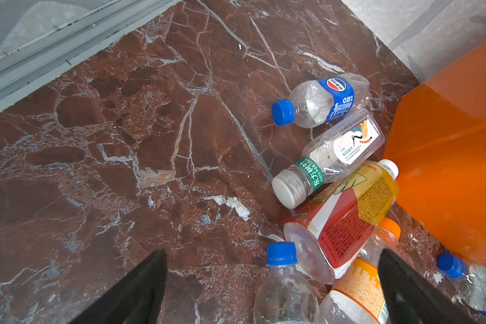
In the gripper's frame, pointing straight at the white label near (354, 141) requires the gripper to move down.
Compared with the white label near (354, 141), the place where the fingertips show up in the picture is lower.
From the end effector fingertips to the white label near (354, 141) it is 21.0 centimetres.
